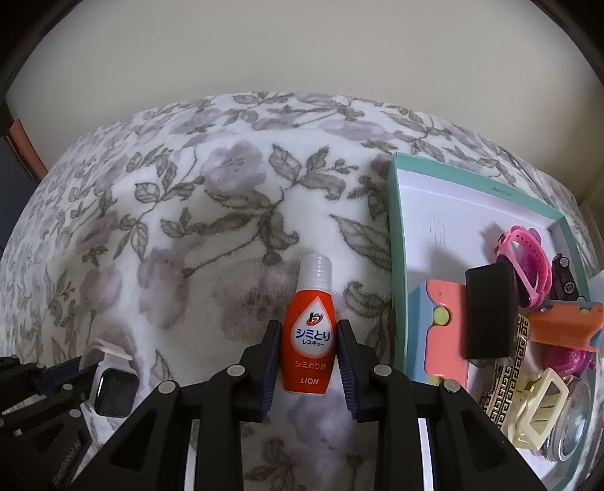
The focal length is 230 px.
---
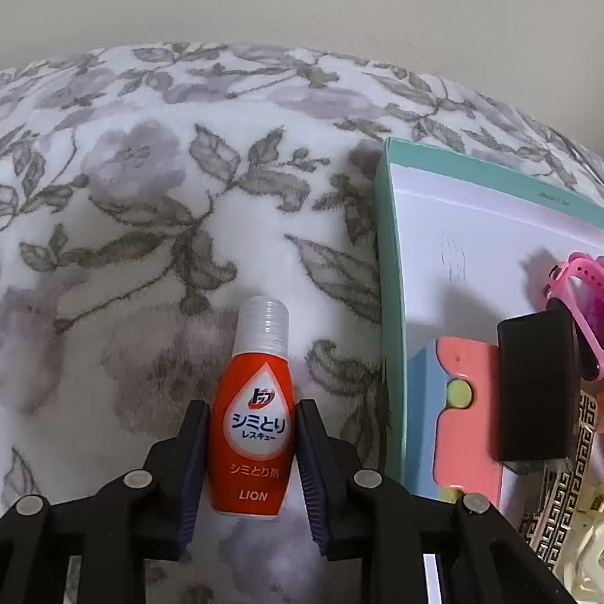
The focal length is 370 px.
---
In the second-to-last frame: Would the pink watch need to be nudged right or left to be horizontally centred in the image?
Left.

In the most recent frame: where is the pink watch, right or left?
Right.

